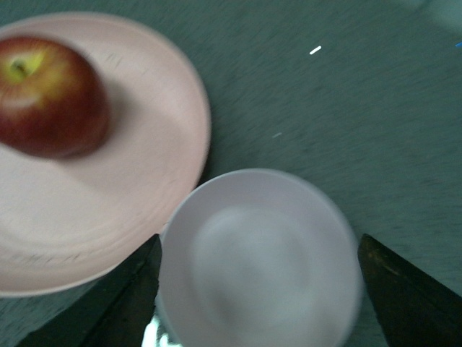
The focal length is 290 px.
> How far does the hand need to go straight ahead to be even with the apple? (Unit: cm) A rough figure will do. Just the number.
10
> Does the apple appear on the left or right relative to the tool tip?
left
